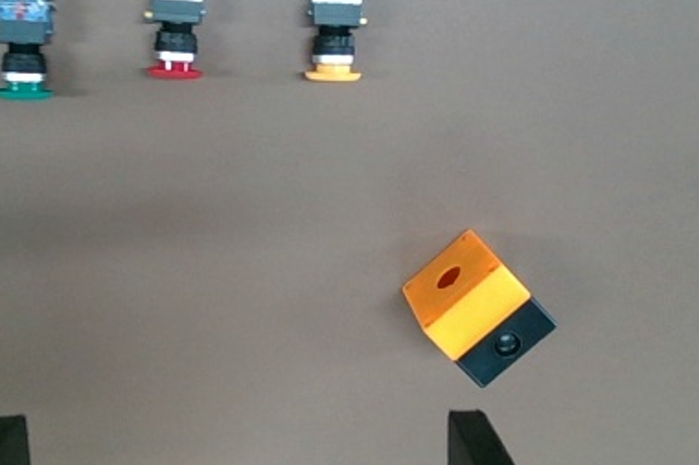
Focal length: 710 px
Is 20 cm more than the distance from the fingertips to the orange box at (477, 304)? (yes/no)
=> no
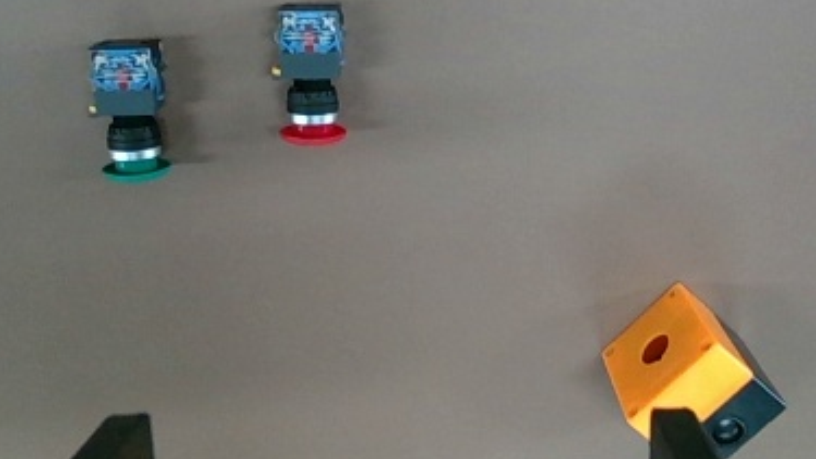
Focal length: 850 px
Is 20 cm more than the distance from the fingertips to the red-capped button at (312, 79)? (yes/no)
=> no
